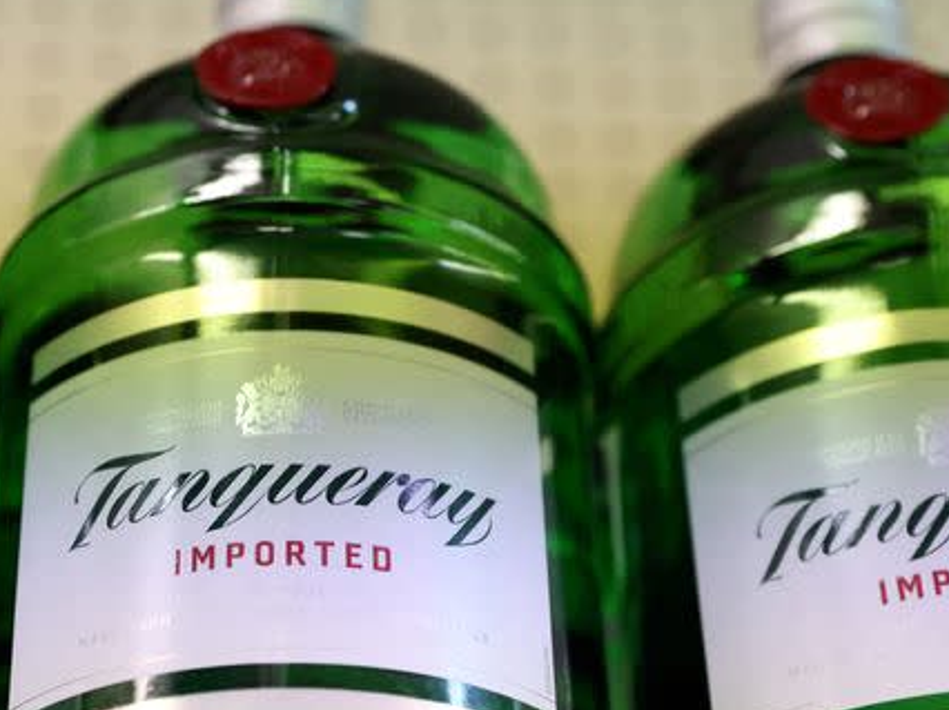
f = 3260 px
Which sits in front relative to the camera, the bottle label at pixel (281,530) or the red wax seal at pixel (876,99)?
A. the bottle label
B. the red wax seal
A
